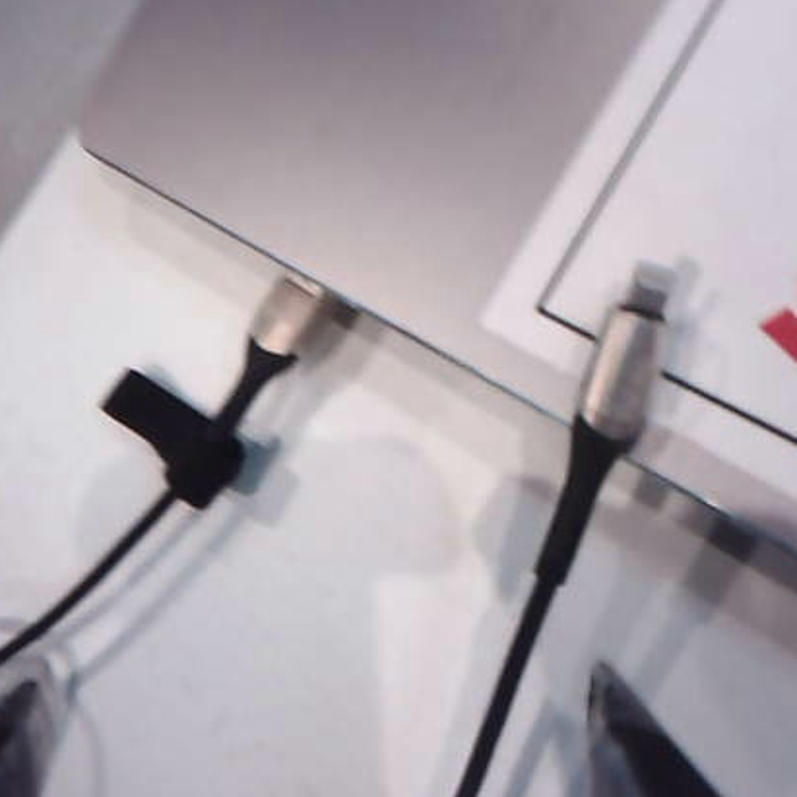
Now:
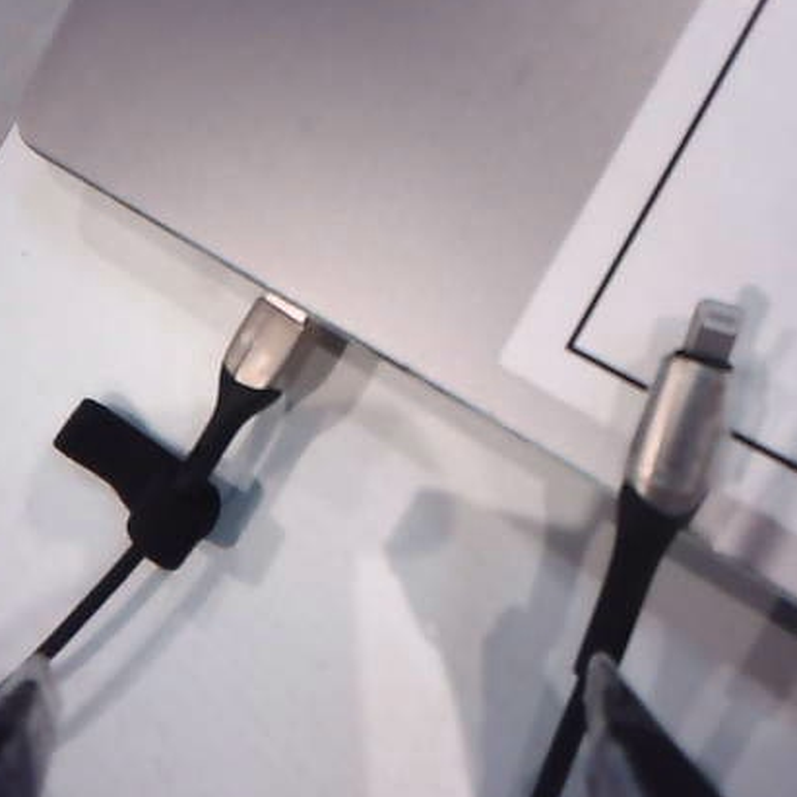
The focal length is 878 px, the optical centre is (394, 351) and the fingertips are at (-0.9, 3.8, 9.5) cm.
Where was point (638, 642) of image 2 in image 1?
[593, 560]
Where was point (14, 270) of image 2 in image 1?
[68, 261]
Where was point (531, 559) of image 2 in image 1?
[509, 499]
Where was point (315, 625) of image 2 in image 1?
[324, 558]
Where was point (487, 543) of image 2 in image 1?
[472, 486]
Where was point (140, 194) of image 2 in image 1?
[182, 190]
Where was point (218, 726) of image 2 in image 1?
[237, 647]
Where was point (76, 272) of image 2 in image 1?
[122, 261]
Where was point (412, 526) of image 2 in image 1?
[408, 471]
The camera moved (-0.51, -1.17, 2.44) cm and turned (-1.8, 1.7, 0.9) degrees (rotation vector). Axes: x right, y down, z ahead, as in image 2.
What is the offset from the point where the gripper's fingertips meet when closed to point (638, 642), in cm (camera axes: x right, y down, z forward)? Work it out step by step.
Same point in image 1: (593, 560)
Lens distortion: small
Corrected for the turn = (593, 560) rotated by (1.8, -1.7, -0.9) degrees = (568, 527)
Shift in y = 527 - 642 = -115 px
Pixels from centre = 527 - 351 = 176 px
Depth = (focal length * move down - pixels from centre * move ahead) / shift = (878 * (-1.17) - 176 * 2.44) / (-115) = (-1027.26 - 429.44) / (-115) = -1456.7 / (-115) = 12.7 cm
Right of the camera = (x - centre x) * depth / focal length = (638 - 394) * 12.7 / 878 = 3.5 cm
Down from the camera = (y - centre y) * depth / focal length = (642 - 351) * 12.7 / 878 = 4.2 cm
From the fingertips = (right, down, depth) - fingertips = (3.5, 4.2, 12.7) - (-0.9, 3.8, 9.5) = (4.4, 0.4, 3.2) cm
Between the fingers? no
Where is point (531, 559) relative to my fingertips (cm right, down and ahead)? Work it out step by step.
Same point in image 1: (509, 499)
Lens distortion: small
Corrected for the turn = (509, 499) rotated by (1.8, -1.7, -0.9) degrees = (484, 469)
Shift in y = 469 - 559 = -90 px
Pixels from centre = 469 - 351 = 118 px
Depth = (focal length * move down - pixels from centre * move ahead) / shift = (878 * (-1.17) - 118 * 2.44) / (-90) = (-1027.26 - 287.92) / (-90) = -1315.18 / (-90) = 14.6 cm
Right of the camera = (x - centre x) * depth / focal length = (531 - 394) * 14.6 / 878 = 2.3 cm
Down from the camera = (y - centre y) * depth / focal length = (559 - 351) * 14.6 / 878 = 3.5 cm
From the fingertips = (right, down, depth) - fingertips = (2.3, 3.5, 14.6) - (-0.9, 3.8, 9.5) = (3.2, -0.3, 5.1) cm
Between the fingers? no
